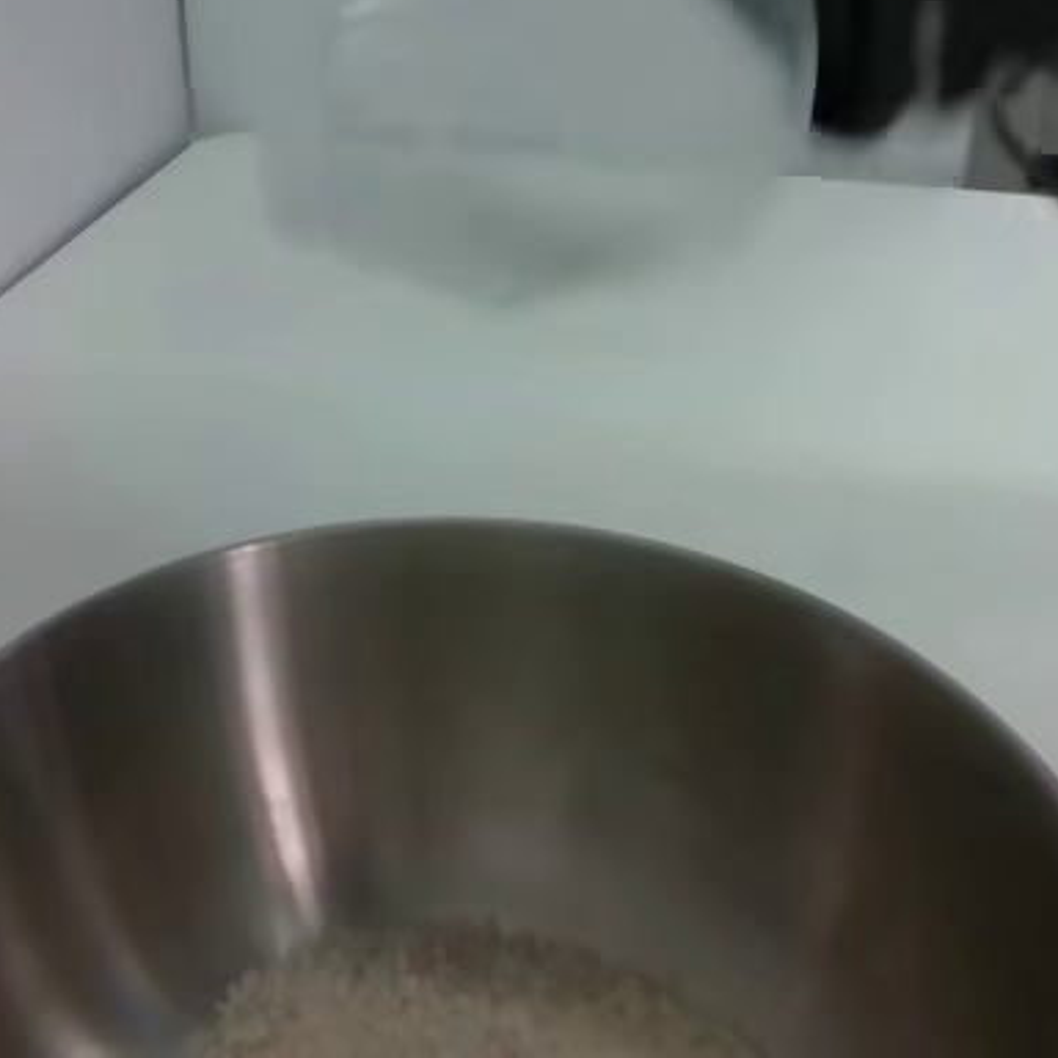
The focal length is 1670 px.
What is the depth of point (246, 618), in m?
0.39
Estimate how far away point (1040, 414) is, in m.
0.61
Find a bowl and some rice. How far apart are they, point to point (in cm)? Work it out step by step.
Bowl: at (329, 731), depth ≈ 40.1 cm
Rice: at (450, 1012), depth ≈ 37.4 cm
Difference in the image plane ≈ 6.3 cm
Depth difference = 40.1 - 37.4 = 2.7 cm
Straight-line distance = sqrt(difference in the image plane^2 + depth difference^2) = sqrt(6.3^2 + 2.7^2) = 6.9 cm
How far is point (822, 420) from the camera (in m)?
0.61
